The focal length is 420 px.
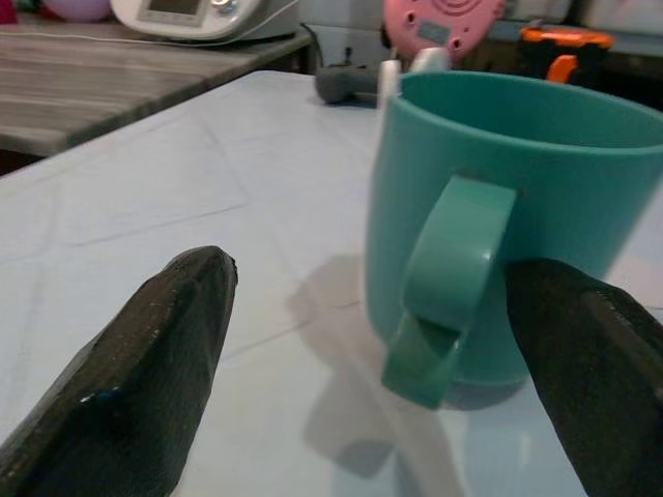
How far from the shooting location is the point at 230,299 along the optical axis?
99mm

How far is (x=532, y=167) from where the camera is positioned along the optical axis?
8.9cm

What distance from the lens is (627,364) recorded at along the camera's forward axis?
0.203 ft

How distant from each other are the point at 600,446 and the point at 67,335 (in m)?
0.17

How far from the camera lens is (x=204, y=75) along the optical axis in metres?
0.49

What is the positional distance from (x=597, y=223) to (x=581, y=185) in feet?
0.04

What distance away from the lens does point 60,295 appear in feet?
0.58

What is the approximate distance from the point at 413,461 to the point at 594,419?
69 millimetres

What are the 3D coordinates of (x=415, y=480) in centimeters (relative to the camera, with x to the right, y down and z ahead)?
(2.5, 6.9, 12.0)

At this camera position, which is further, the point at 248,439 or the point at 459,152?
the point at 248,439

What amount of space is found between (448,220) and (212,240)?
0.502ft

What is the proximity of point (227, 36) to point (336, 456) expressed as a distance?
0.62 m

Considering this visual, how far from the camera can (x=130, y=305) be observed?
68mm

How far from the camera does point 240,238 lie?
218 millimetres

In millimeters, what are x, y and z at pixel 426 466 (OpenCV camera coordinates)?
(28, 67, 124)

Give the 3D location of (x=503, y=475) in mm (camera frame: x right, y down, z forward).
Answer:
(51, 69, 123)

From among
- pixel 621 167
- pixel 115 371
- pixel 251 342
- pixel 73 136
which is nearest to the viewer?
pixel 115 371

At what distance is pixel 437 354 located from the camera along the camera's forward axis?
91 millimetres

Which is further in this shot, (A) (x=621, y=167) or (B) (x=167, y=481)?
(A) (x=621, y=167)

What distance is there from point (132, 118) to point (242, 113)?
0.10m

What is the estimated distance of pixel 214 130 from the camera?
346 millimetres

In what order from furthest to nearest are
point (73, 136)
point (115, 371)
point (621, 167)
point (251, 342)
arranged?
point (73, 136)
point (251, 342)
point (621, 167)
point (115, 371)

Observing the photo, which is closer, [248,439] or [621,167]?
[621,167]
